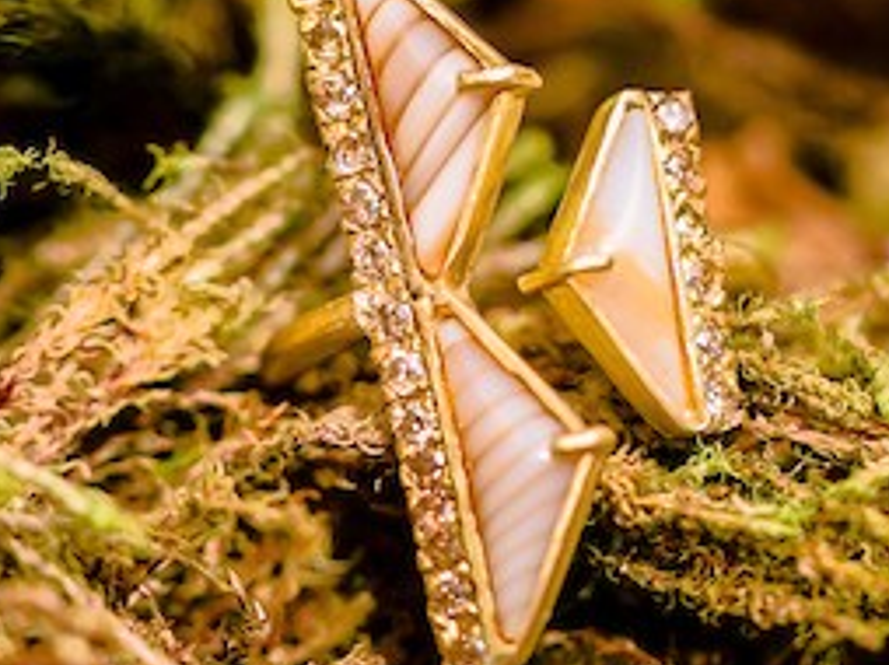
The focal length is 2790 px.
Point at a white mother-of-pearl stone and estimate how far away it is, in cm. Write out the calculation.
Pixel: (628, 267)
Edge pixels: (600, 113), (659, 425)
Size in the image = sqrt((659 - 600)^2 + (425 - 113)^2) = 318 px
Actual size: about 1.1 cm
Distance from the camera = focal length * actual size / size in the image = 2790 * 1.1 / 318 = 9.7 cm
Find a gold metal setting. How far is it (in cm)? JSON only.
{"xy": [428, 323], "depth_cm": 10.0}
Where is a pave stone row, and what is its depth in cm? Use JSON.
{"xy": [390, 313], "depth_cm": 10.0}
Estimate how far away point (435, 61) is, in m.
0.10
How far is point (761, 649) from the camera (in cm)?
10.1
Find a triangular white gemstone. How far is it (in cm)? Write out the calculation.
Pixel: (516, 477)
Edge pixels: (474, 313), (530, 645)
Size in the image = sqrt((530 - 474)^2 + (645 - 313)^2) = 337 px
Actual size: about 1.2 cm
Distance from the camera = focal length * actual size / size in the image = 2790 * 1.2 / 337 = 9.9 cm
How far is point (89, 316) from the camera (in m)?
0.10
